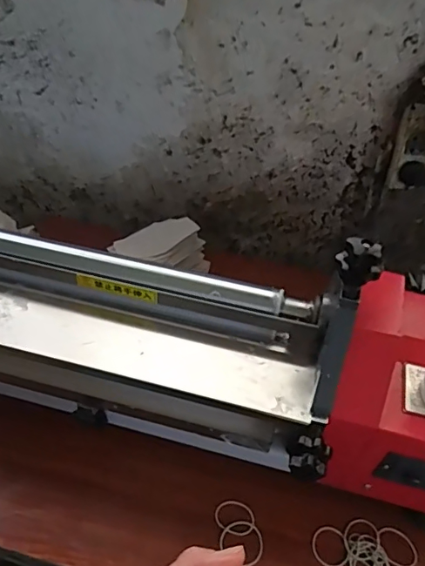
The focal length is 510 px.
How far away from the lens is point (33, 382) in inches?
23.48

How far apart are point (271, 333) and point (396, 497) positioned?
25.5 cm

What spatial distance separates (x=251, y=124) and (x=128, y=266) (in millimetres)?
427

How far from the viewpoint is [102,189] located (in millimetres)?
1076

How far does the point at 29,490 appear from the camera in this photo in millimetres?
635

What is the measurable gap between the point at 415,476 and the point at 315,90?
606 millimetres

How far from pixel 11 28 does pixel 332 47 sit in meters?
0.534

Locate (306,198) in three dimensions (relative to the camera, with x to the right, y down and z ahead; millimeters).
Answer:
(177, -151, 1002)

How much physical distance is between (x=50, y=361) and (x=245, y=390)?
223 mm

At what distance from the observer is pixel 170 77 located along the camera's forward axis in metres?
0.900

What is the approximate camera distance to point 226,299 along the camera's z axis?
590mm

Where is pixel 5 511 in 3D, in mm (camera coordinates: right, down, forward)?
(-270, 301, 614)

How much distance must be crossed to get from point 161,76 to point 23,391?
57.8 centimetres

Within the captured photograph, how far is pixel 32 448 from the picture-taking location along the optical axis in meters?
0.674

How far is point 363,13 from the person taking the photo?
77.7 cm

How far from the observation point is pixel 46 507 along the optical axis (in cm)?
62.0

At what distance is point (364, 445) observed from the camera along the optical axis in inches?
21.07

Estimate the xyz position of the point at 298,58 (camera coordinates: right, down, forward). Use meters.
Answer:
(0.129, -0.335, 0.834)
